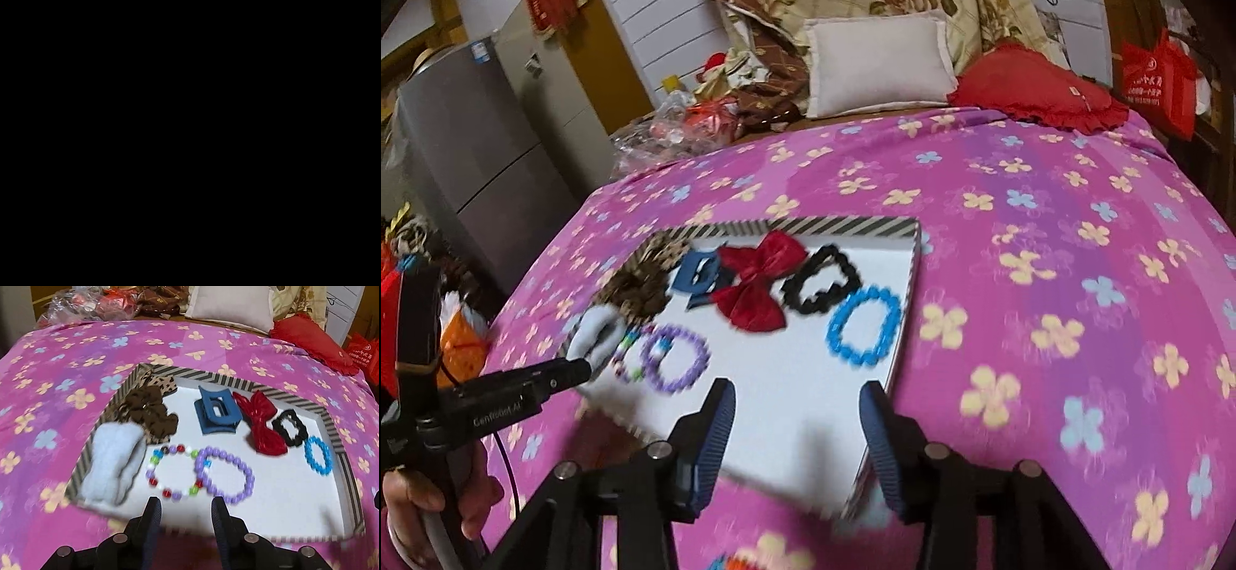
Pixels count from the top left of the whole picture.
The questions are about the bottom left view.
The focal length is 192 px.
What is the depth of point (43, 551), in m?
0.135
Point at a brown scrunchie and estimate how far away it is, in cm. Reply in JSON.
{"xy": [153, 415], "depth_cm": 21.8}
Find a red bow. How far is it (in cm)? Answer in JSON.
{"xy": [261, 423], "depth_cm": 23.6}
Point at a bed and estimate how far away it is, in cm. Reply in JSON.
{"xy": [31, 406], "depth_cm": 24.6}
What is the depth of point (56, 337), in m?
0.419
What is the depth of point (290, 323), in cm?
61.1
